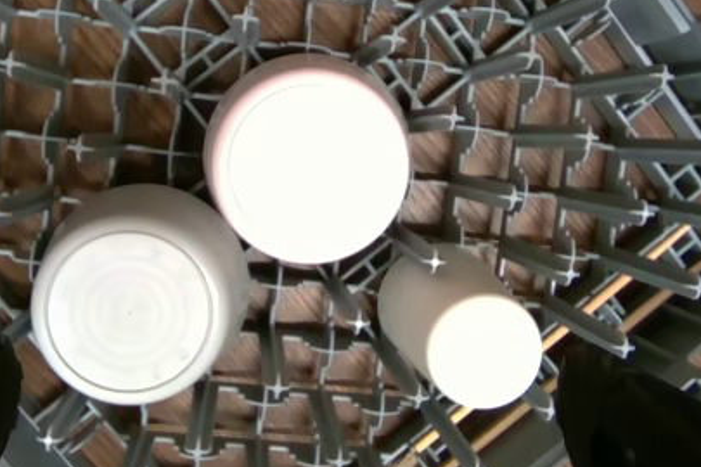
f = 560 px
- How far does the camera sit from the white cup located at (x=141, y=279)? No need to be exact.
- 28 centimetres
- How far left or right of the fingertips is the white cup located at (x=141, y=279)? No need to be exact.
- Left: 7 centimetres
